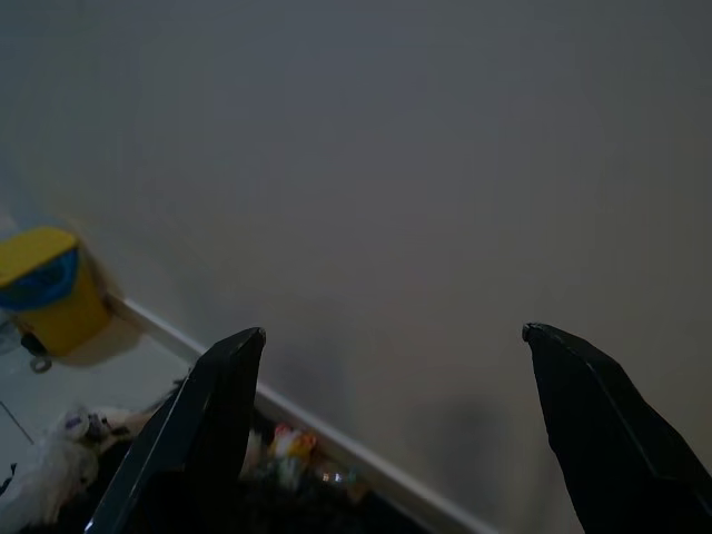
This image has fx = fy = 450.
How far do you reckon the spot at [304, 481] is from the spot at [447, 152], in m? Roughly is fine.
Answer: 0.64m
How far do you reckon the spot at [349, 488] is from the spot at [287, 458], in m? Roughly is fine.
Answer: 0.12m
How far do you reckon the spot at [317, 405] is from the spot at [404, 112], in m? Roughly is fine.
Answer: 0.56m
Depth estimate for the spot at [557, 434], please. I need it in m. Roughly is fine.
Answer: I'd estimate 0.09m.
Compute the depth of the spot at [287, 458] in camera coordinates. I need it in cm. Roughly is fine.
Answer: The spot at [287, 458] sits about 80cm away.
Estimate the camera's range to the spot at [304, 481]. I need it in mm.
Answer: Its depth is about 783mm.
